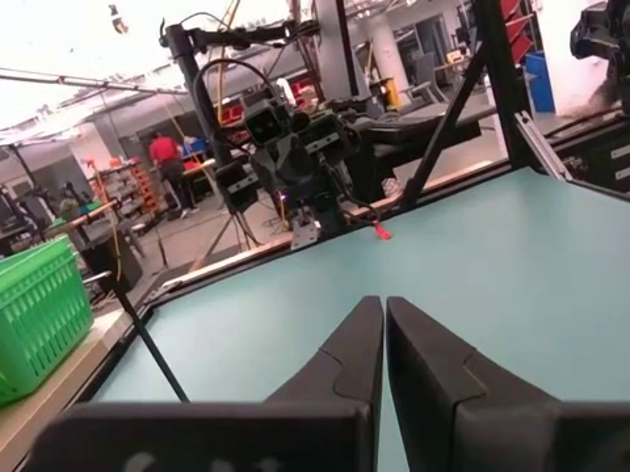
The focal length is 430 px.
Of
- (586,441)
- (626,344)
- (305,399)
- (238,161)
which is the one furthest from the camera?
(238,161)

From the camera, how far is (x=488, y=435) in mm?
47

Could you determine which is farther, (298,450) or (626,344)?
(626,344)

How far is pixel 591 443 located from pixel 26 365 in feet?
1.06

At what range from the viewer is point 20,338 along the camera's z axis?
274 millimetres

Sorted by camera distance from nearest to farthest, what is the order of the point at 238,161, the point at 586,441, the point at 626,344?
the point at 586,441 < the point at 626,344 < the point at 238,161

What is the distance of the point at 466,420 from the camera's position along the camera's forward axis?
0.173 feet

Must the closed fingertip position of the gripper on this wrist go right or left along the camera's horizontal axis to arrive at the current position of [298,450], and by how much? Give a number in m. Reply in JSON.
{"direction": "left", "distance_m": 0.019}

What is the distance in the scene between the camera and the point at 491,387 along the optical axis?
0.06 metres

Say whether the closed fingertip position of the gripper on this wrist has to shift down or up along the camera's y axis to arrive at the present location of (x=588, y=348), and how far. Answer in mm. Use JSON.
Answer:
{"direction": "down", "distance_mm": 58}

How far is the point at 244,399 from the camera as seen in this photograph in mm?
390

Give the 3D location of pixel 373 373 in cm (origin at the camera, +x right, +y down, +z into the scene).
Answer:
(0.9, 2.1, 6.5)

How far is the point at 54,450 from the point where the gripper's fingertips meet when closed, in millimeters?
82

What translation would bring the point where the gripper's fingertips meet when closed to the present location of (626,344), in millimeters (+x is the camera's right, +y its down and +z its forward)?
(192, 53, 161)

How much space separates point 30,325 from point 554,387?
34.1cm

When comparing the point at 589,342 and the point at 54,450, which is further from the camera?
the point at 589,342

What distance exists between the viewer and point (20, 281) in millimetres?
285

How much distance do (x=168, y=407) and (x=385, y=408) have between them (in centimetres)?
30.0

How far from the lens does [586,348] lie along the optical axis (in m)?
0.28

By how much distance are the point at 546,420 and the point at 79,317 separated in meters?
0.38

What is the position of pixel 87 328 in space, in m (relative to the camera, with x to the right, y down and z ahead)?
(-0.184, 0.075, 0.356)

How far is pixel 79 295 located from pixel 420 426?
1.154 feet

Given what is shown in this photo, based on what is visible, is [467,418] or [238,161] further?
[238,161]

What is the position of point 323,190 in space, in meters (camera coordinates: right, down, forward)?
(0.015, -0.074, 0.700)

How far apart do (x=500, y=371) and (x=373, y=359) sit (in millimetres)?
20

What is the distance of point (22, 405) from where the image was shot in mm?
271

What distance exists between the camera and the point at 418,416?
72 mm
